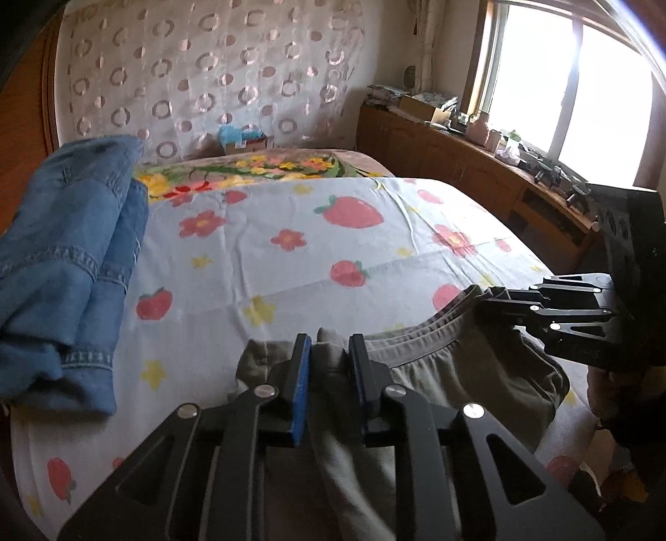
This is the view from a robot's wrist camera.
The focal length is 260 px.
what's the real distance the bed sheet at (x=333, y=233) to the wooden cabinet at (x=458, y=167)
139.6 centimeters
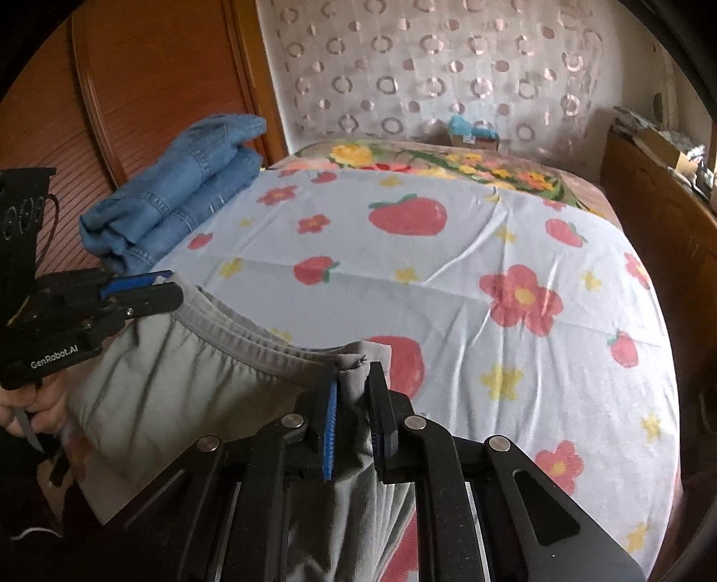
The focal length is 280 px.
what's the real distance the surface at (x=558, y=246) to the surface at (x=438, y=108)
179.1 centimeters
